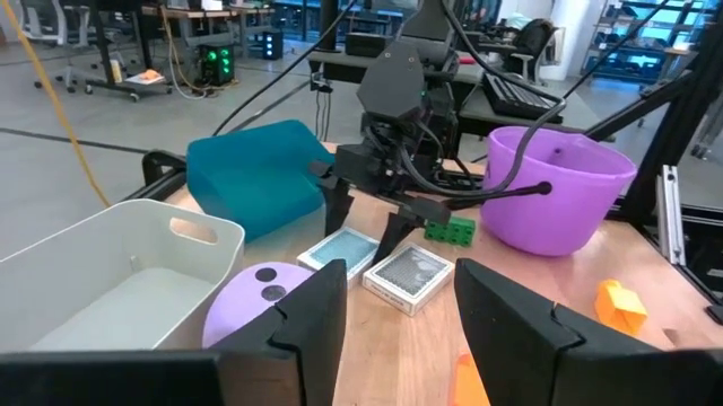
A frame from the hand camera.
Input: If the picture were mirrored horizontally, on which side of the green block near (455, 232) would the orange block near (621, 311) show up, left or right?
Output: left
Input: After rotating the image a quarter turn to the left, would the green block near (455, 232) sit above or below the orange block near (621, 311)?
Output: below
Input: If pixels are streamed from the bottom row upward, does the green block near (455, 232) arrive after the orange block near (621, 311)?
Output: yes
